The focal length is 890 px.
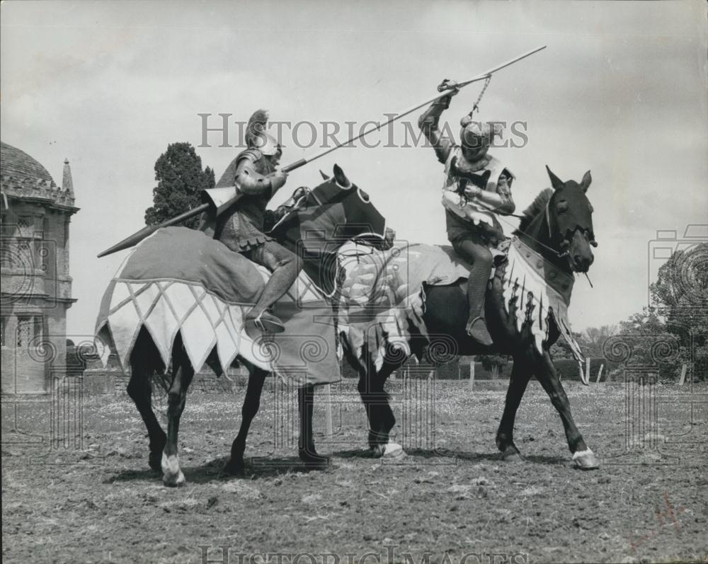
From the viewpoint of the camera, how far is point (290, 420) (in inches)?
417

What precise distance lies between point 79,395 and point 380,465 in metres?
3.50

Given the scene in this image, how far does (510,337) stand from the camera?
8156mm

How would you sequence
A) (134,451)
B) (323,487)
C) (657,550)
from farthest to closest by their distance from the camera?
(134,451) > (323,487) > (657,550)

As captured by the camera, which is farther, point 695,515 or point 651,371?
point 651,371

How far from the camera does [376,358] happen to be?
8.45 meters

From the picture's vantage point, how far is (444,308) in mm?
8289

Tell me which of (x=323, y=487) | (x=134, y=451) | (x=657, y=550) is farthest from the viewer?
(x=134, y=451)

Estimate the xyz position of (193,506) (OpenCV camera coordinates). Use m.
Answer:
(-1.23, 1.72, 6.85)

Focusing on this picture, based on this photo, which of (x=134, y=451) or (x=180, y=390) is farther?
(x=134, y=451)

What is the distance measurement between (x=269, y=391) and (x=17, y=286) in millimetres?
5484

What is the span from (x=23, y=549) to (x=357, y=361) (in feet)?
11.4

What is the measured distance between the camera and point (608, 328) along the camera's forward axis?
11430 mm

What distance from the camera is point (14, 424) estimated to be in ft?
29.0

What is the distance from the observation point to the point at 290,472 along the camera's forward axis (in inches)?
313

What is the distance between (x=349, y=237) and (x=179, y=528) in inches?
123

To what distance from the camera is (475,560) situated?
604 centimetres

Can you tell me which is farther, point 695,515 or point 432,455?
point 432,455

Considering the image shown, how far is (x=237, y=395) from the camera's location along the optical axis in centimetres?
1223

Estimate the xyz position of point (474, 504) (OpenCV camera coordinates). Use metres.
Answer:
(0.94, 1.73, 6.96)

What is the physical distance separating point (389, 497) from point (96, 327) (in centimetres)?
268

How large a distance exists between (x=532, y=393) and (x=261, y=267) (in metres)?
7.48

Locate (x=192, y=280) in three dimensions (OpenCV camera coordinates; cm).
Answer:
(-130, -1, 716)
